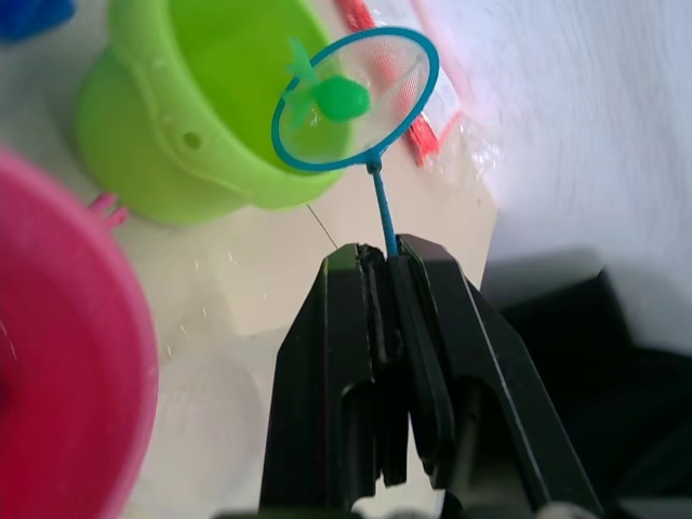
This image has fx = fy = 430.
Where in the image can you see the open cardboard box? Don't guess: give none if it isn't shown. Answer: none
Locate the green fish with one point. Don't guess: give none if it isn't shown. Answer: (x=342, y=97)
